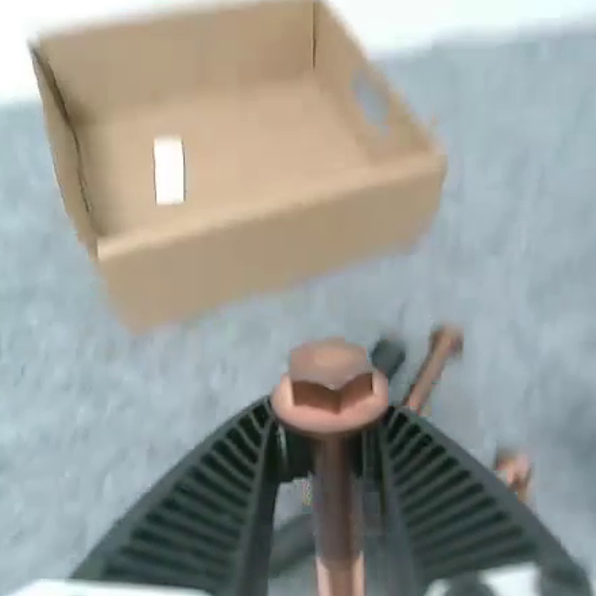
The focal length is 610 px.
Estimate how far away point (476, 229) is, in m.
0.40
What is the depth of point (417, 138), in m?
0.36
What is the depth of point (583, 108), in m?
0.49
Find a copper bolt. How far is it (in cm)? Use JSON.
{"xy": [445, 339], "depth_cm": 33.3}
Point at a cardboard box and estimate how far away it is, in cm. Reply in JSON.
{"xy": [293, 170], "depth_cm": 41.2}
